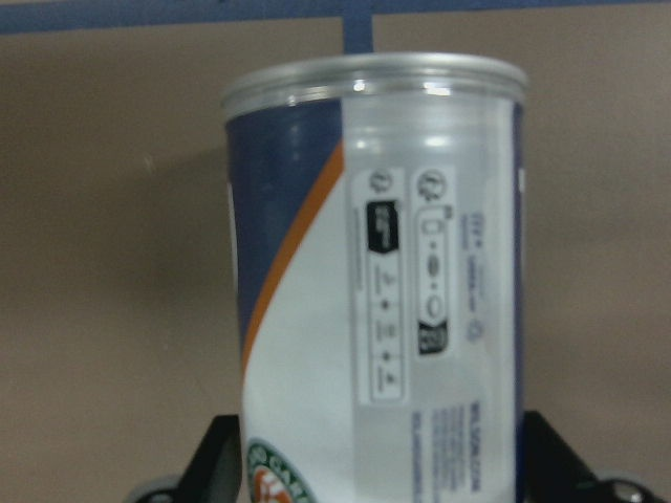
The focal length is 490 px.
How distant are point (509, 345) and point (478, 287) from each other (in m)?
0.018

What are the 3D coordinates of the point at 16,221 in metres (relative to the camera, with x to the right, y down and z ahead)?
(-0.111, -0.011, 0.167)

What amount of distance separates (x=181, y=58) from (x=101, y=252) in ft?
0.233

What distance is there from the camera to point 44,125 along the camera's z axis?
0.164 metres

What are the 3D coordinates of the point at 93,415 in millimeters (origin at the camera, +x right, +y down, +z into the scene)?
(-87, 58, 174)

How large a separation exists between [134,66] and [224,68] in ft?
0.099

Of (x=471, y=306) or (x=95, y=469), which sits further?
(x=95, y=469)

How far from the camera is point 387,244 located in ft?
0.299

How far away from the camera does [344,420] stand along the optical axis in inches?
3.78

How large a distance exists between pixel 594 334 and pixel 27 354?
199 millimetres

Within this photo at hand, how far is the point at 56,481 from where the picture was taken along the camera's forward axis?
17.7 centimetres

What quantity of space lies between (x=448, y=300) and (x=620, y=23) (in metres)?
0.125

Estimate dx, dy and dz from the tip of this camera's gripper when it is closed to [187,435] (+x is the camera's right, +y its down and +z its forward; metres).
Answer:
(-0.066, 0.008, 0.014)

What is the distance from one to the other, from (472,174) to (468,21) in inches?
3.49

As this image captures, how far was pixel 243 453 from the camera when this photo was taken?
0.117m

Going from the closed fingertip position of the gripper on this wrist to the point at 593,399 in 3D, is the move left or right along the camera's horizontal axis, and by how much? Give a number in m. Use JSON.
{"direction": "right", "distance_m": 0.077}

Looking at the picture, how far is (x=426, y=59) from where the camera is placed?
0.501 ft

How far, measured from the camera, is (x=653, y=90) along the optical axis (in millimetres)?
158

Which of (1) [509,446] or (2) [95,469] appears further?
(2) [95,469]

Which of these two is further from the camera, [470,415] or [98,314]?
[98,314]

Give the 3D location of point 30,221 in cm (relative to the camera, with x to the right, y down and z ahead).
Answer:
(-10.5, -1.1, 16.7)

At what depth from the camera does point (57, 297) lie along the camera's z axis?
0.170m

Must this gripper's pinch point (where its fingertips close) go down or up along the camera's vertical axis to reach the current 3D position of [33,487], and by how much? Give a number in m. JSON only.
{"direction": "down", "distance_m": 0.029}

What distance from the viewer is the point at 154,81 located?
16.1 cm

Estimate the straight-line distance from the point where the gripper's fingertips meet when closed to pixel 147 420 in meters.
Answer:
0.081
